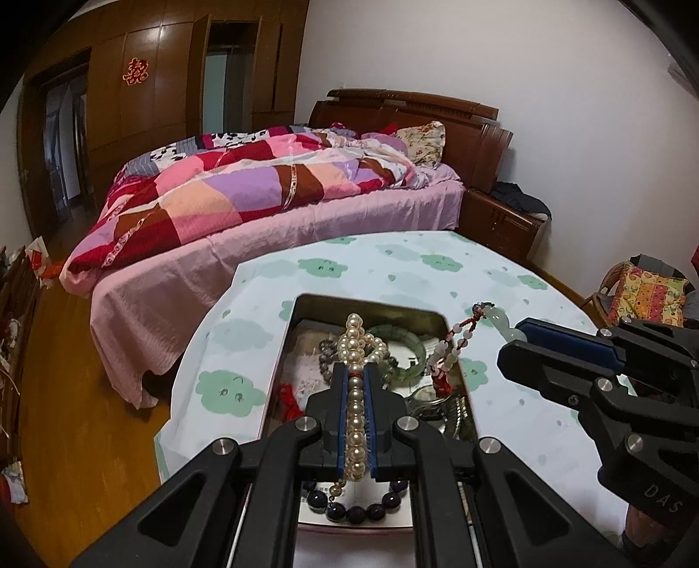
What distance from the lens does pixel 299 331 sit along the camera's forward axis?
0.864ft

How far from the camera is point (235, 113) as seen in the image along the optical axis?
255.9 cm

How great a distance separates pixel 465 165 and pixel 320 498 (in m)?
1.868

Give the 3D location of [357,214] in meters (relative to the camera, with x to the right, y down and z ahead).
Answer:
(0.020, -0.334, 1.001)

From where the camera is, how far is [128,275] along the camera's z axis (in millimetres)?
522

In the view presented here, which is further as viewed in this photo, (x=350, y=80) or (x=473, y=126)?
(x=350, y=80)

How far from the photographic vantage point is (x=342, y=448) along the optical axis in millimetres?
73

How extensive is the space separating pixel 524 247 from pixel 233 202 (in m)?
1.484

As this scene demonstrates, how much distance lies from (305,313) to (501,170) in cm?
192.4

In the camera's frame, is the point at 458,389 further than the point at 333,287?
No

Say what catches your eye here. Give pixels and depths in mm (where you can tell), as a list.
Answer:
- green bangle (416, 346)
- nightstand (502, 218): 1362 mm
- table (437, 266): 398 mm
- bed (271, 205): 808 mm
- wicker chair (598, 301)
- pearl necklace (356, 344)

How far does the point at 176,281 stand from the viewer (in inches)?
24.26

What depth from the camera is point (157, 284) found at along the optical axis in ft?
1.902

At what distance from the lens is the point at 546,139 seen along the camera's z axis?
1.175 m

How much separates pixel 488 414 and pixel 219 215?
79.2cm

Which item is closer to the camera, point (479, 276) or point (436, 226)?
point (479, 276)

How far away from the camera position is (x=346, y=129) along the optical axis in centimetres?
189.6

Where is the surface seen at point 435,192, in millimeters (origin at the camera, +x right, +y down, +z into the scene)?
(456, -595, 1337)
